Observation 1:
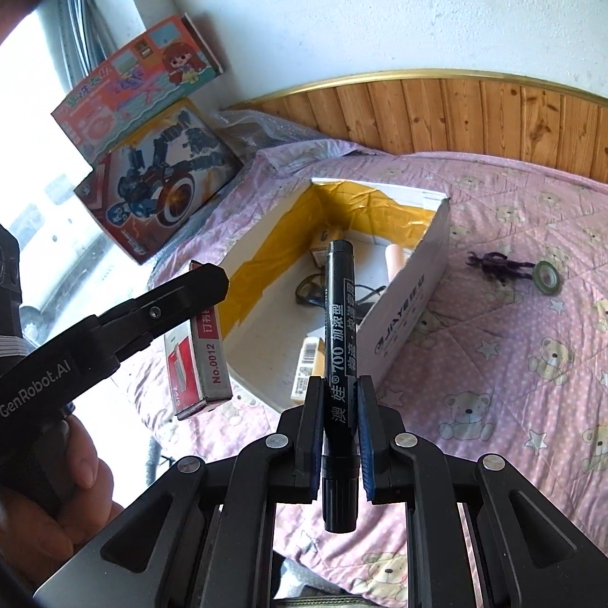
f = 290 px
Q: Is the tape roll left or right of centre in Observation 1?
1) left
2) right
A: 2
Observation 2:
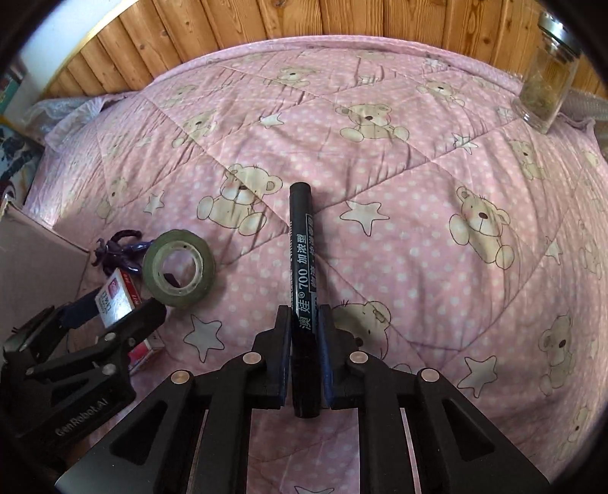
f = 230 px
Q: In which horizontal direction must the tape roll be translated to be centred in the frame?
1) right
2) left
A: 1
